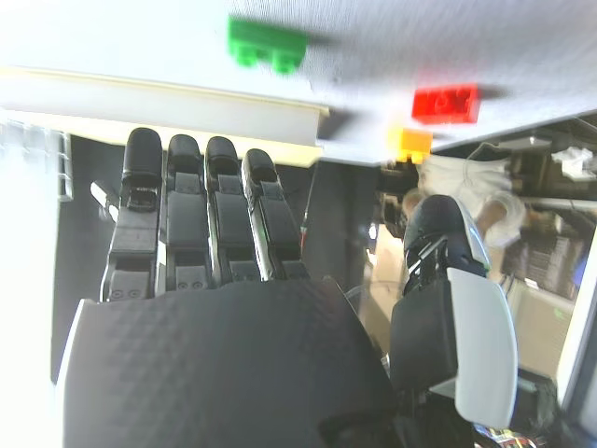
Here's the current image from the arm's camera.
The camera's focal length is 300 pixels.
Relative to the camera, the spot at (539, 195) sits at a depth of 136.8 centimetres.
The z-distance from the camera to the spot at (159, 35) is 13.1 centimetres.
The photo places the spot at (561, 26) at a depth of 8.9 centimetres.
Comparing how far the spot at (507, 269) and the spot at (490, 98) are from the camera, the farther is the spot at (507, 269).
